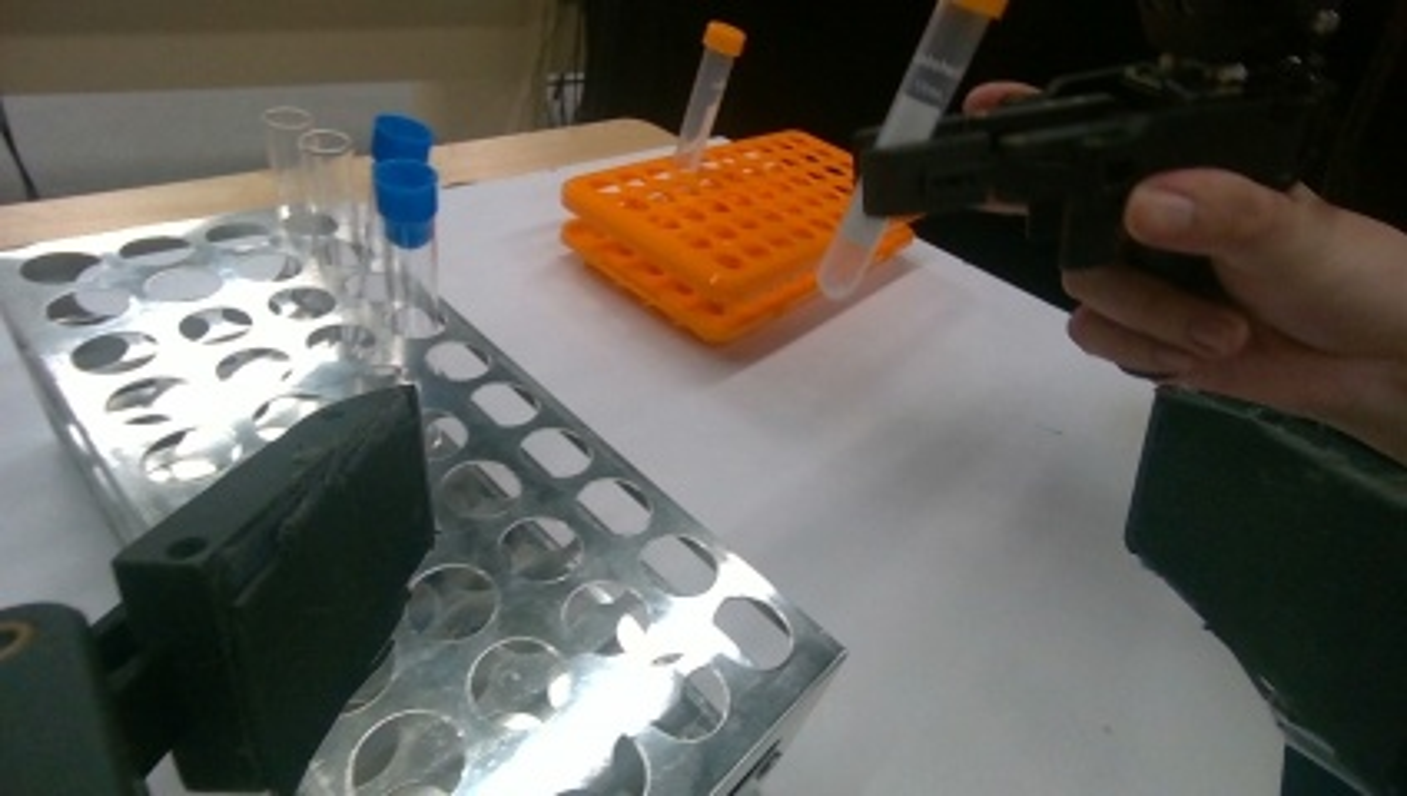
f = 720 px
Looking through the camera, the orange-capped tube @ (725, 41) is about 39.1 cm away.
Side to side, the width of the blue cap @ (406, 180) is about 1.4 cm.
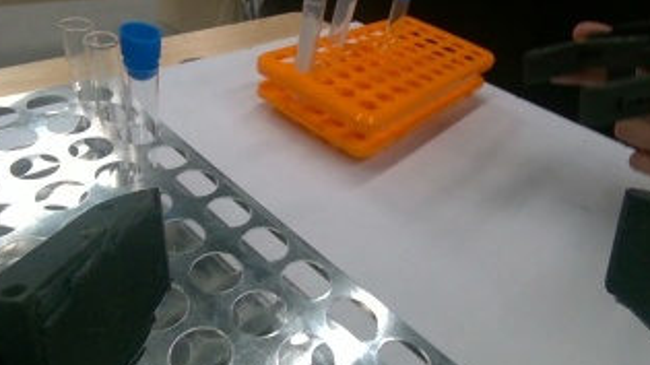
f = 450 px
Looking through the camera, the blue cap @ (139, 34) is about 18.2 cm away.
